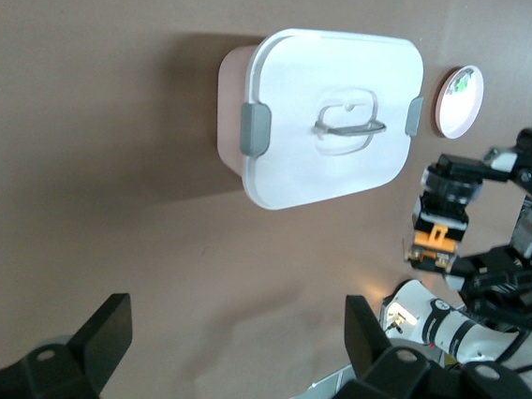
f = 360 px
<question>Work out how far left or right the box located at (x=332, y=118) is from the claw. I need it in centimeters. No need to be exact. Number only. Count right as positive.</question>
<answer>+11</answer>
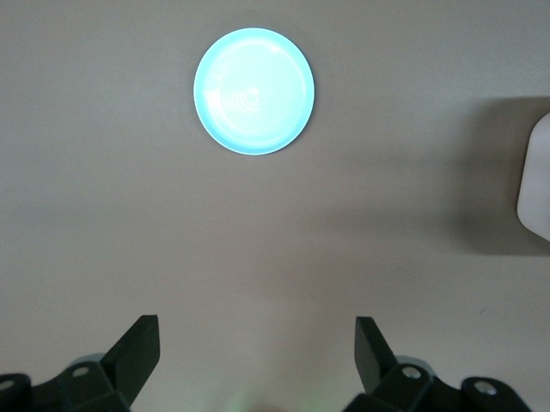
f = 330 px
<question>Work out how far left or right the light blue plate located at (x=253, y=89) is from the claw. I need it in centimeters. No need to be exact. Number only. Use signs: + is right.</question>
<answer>-3</answer>
